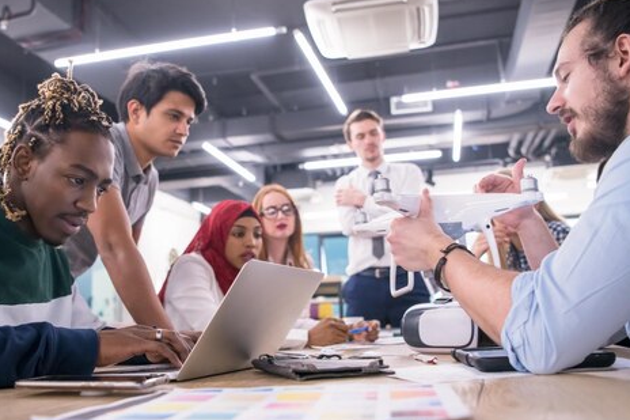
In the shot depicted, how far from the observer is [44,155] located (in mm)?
1241

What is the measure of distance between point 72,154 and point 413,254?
780 mm

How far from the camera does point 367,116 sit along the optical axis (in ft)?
11.8

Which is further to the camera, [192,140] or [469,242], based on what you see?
[192,140]

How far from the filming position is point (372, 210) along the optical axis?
120 inches

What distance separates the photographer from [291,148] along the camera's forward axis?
8.37 metres

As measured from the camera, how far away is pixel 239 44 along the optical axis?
6.71 metres

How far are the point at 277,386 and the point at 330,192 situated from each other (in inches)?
431

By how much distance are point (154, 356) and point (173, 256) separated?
375 inches

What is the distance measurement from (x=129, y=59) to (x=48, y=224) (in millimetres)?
5116

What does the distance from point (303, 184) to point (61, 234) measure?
9165 millimetres

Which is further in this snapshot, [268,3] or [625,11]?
[268,3]

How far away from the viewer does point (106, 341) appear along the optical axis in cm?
96

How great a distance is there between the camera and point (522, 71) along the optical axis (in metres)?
5.87

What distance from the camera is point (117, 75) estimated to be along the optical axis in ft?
20.6

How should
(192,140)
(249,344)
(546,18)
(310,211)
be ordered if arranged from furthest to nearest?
(310,211) → (192,140) → (546,18) → (249,344)

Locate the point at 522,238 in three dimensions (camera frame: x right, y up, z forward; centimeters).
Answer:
(55, -8, 152)

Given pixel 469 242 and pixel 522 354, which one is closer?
pixel 522 354

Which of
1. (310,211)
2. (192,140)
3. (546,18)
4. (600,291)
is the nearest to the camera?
(600,291)

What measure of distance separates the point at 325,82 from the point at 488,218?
421 centimetres

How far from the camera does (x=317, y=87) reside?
807cm

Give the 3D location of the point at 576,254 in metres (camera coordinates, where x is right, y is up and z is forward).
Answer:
(0.38, -0.07, 0.84)

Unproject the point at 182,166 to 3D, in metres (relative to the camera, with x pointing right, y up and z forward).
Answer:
(-2.26, 0.74, 9.57)
